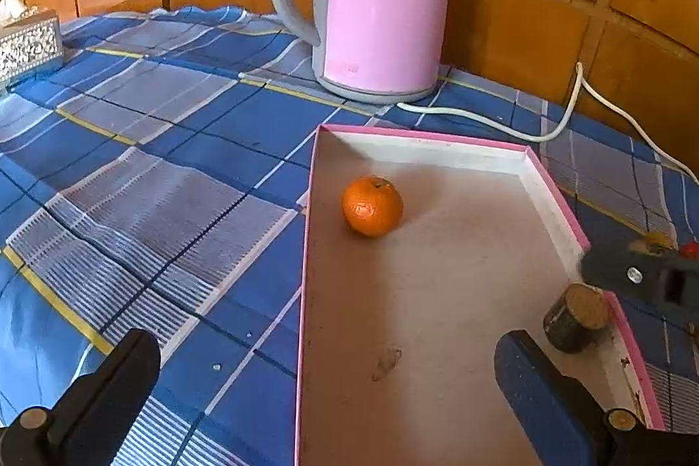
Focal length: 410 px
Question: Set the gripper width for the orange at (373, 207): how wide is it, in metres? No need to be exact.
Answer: roughly 0.04 metres

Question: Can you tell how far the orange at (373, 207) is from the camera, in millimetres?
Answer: About 247 millimetres.

